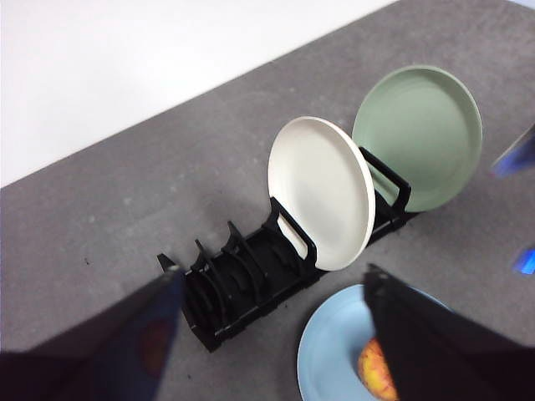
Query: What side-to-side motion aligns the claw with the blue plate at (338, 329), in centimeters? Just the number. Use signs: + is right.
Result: 8.1
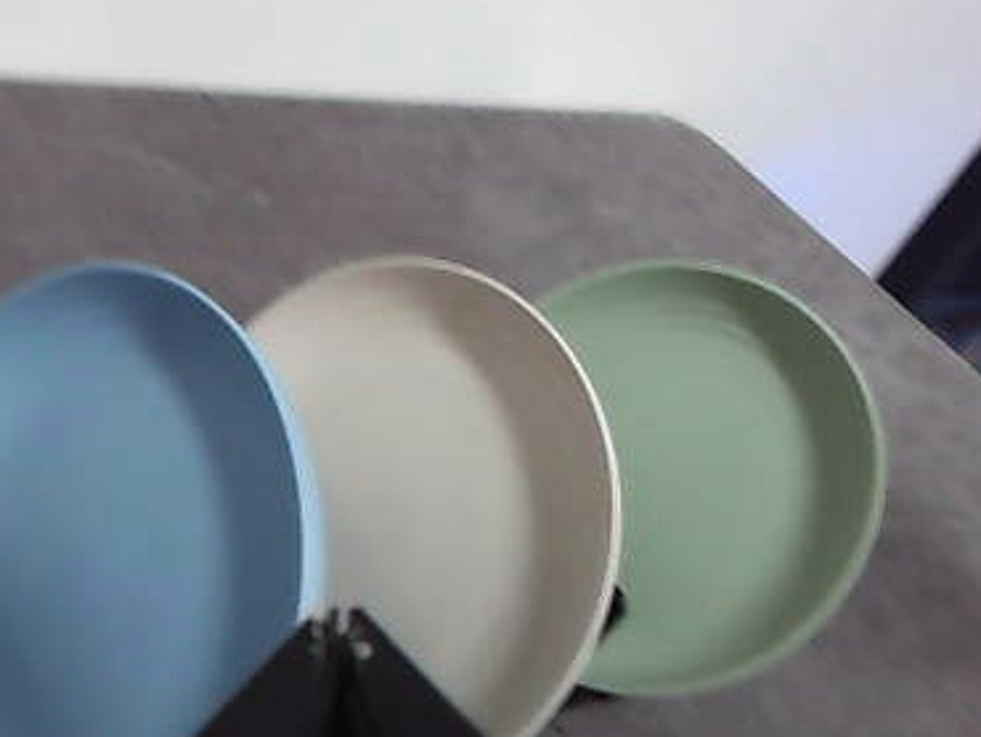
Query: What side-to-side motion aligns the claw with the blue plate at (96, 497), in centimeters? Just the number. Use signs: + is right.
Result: -8.1
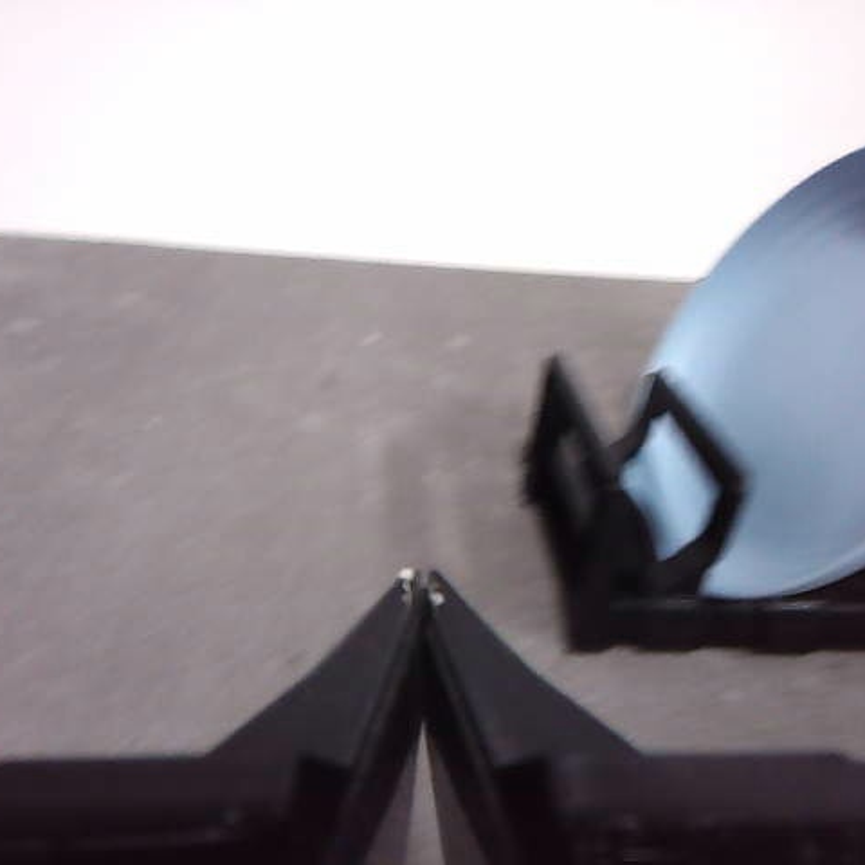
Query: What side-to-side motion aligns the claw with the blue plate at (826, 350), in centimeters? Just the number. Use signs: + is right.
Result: 17.9
